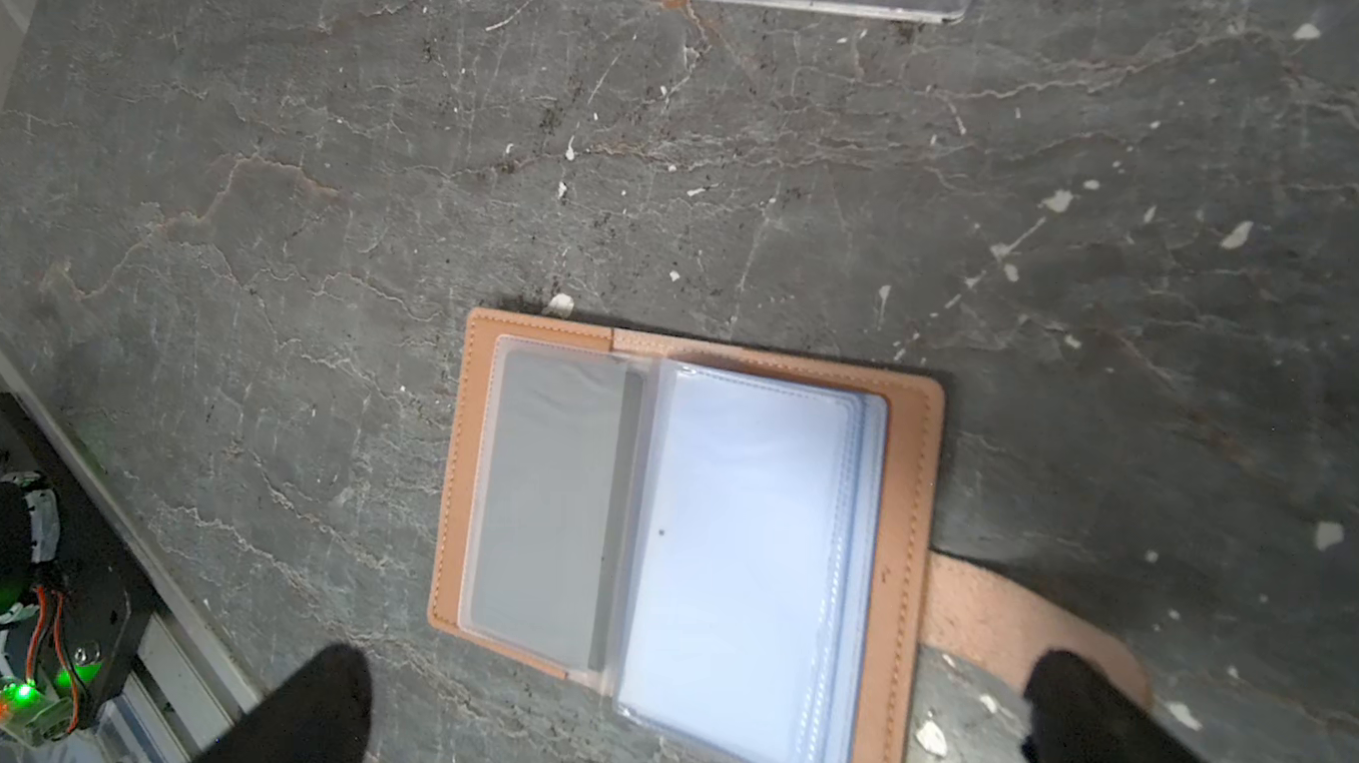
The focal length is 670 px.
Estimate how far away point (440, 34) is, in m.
0.273
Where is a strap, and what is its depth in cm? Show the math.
Location: (999, 626)
Endpoints: (1010, 686), (1053, 604)
Size in pixels = √((1053 - 1010)² + (686 - 604)²) = 93 px
Physical size ≈ 2.2 cm
Distance from the camera = focal length × physical size / size in pixels = 670 × 2.2 / 93 = 15.8 cm
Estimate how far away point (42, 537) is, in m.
0.339
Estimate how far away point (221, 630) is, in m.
0.294
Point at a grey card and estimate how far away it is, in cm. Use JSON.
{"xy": [552, 505], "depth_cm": 21.6}
